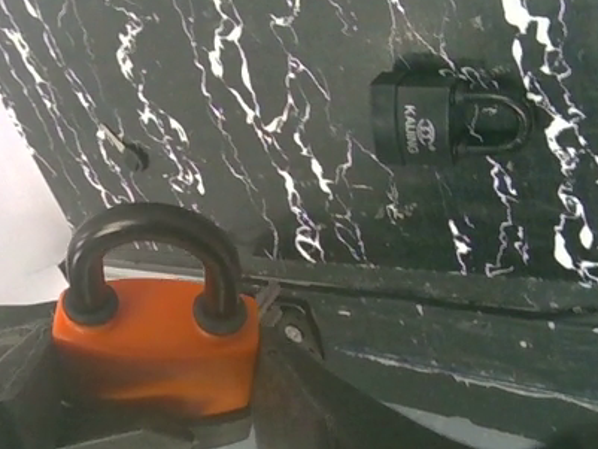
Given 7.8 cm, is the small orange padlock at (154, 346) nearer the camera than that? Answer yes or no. No.
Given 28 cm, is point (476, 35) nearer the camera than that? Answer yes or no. No.
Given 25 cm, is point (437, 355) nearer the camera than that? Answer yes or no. No.
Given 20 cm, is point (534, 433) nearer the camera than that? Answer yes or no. No.
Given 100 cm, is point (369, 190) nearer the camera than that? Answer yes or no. Yes.
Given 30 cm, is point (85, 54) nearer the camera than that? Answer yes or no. No.
